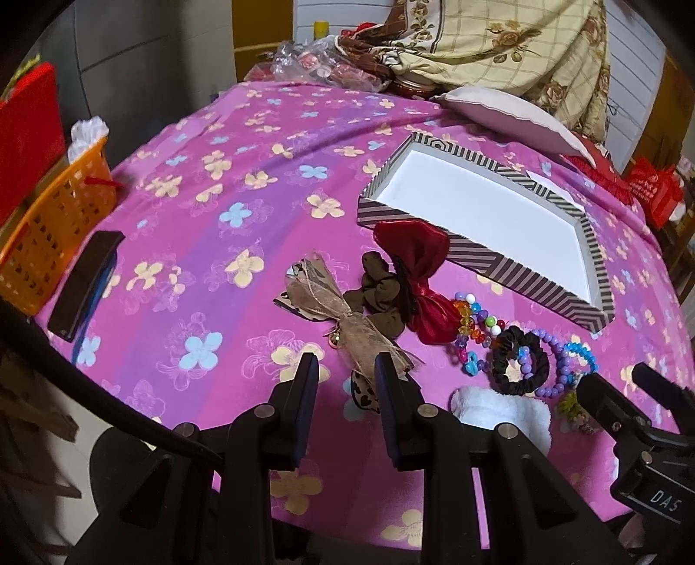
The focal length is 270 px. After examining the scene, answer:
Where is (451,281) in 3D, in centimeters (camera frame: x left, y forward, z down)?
(-10.0, 24.7, -1.0)

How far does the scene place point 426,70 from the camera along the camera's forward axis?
62.0cm

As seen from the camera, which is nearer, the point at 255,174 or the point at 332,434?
the point at 332,434

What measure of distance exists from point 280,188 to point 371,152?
0.537 feet

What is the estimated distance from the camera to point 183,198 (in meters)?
0.289

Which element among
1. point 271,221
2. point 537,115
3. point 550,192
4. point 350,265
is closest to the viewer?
point 350,265

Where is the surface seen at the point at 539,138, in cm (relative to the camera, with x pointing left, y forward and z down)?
(-45.6, 43.5, -36.4)

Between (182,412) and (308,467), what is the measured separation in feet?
0.344

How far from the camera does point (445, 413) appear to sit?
0.074 metres

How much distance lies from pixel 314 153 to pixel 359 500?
0.421 meters

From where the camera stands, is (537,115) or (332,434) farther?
(537,115)

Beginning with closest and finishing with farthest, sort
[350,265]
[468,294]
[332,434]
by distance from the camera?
[332,434] < [468,294] < [350,265]

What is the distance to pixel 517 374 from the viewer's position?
196mm

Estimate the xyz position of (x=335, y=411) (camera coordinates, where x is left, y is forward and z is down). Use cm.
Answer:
(0.9, 17.7, 8.5)

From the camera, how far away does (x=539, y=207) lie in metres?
0.343

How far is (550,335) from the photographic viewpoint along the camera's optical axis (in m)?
0.208

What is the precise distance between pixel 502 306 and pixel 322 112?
0.522 meters

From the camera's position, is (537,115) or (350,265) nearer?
(350,265)

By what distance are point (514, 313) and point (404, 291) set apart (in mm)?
138

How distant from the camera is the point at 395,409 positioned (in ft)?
0.268

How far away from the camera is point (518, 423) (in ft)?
0.460

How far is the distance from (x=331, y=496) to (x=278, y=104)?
0.705m

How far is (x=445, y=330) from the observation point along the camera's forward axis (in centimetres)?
18.9
